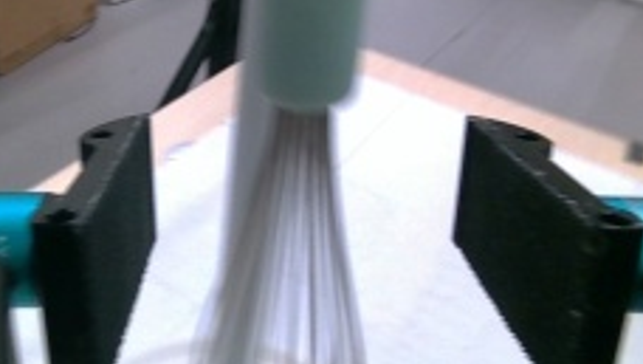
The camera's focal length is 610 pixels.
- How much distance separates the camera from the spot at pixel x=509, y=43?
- 2.57 metres
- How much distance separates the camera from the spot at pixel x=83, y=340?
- 0.07 metres
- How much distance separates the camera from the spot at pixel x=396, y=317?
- 0.48 metres
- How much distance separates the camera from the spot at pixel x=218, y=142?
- 0.62 metres
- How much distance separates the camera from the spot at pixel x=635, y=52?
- 2.69 metres
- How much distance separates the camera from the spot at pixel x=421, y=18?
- 2.67 metres
